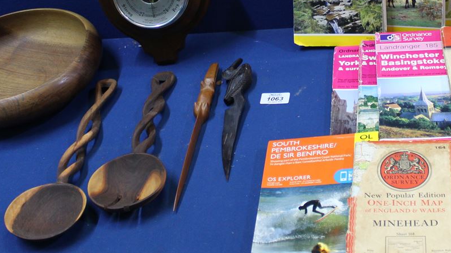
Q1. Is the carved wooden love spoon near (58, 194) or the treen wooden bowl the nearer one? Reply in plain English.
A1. the carved wooden love spoon

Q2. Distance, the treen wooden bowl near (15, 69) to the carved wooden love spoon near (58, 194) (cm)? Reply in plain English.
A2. That's roughly 25.8 cm.

